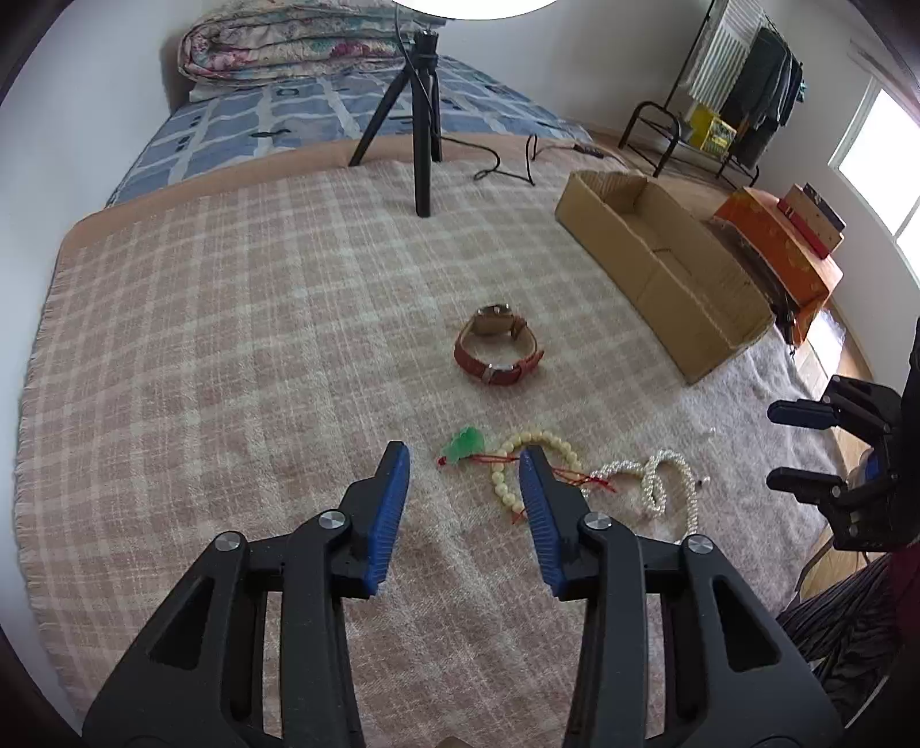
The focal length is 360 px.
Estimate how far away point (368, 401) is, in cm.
22.4
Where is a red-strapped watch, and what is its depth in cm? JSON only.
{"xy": [496, 317], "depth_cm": 26.1}
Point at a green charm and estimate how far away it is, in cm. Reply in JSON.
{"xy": [467, 442], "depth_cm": 22.1}
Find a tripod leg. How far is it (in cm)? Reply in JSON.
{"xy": [401, 79], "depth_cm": 27.7}
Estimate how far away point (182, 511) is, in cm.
15.4
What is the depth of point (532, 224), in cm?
37.3
